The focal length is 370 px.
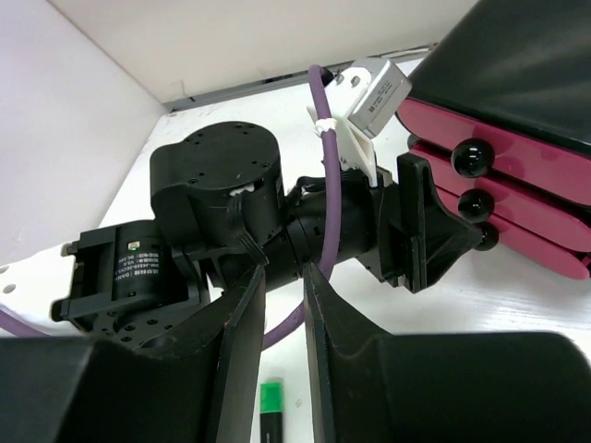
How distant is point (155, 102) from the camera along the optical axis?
95.7 cm

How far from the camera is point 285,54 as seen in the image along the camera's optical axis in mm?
717

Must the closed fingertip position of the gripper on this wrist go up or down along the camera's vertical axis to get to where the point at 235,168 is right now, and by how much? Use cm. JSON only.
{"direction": "up", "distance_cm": 4.7}

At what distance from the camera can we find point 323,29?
64.1 cm

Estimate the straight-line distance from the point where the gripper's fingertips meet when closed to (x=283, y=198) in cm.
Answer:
7.3

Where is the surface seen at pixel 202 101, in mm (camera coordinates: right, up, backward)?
(-231, 299, -889)

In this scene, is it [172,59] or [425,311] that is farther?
[172,59]

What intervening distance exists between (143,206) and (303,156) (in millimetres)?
387

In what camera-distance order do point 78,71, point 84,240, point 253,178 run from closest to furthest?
point 253,178 < point 84,240 < point 78,71

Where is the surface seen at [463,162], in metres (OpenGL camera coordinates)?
(0.124, 0.046, -0.272)

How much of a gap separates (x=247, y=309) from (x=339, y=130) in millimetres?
144

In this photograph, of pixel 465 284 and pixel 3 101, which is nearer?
pixel 465 284

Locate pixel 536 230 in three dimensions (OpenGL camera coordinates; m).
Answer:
(0.196, -0.005, -0.297)

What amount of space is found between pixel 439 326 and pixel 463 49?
0.26 metres

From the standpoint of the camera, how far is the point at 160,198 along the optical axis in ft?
0.59

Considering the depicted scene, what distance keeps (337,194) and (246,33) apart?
24.94 inches

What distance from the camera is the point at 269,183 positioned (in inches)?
7.17

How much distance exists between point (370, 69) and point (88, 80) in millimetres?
829

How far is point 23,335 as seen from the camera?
0.20 m

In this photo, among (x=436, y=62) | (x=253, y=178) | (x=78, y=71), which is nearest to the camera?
(x=253, y=178)

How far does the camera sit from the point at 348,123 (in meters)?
0.21

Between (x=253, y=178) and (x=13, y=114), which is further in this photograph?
(x=13, y=114)

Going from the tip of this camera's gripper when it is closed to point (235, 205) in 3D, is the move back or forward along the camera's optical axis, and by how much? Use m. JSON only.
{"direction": "forward", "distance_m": 0.030}

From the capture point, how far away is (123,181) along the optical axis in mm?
892

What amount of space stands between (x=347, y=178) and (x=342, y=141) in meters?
0.03

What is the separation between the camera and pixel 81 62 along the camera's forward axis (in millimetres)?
802

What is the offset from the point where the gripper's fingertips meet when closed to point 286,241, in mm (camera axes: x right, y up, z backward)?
(-2, 8, -83)
